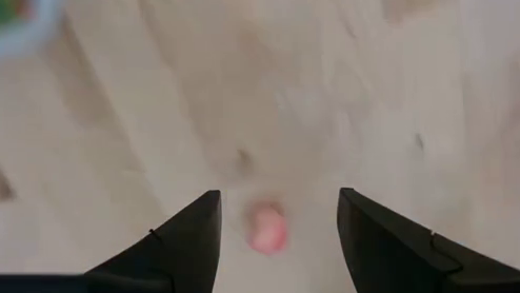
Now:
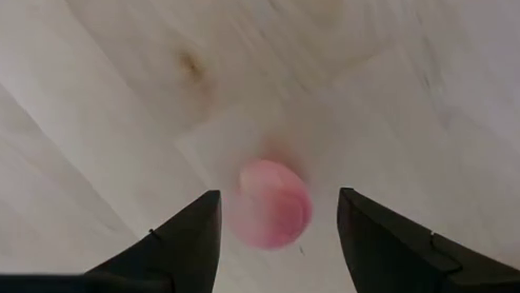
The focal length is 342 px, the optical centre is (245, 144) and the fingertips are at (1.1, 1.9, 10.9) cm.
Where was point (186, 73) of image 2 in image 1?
[240, 158]
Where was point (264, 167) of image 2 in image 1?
[271, 211]
